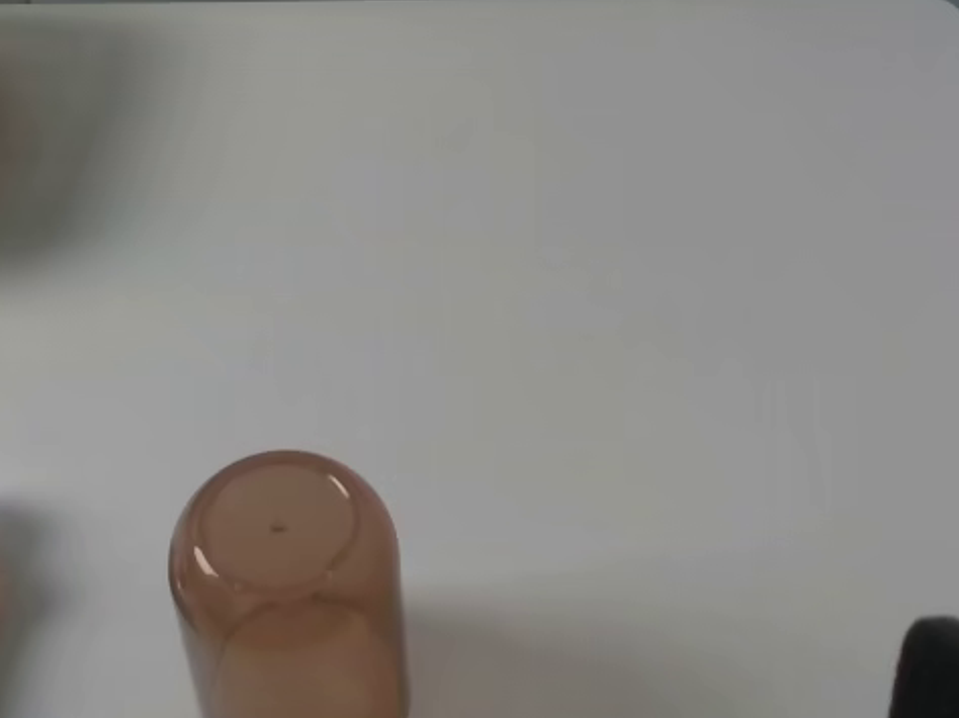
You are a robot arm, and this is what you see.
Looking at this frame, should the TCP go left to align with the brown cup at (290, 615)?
Yes.

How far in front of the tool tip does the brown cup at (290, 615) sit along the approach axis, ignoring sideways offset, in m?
Still 0.161m.

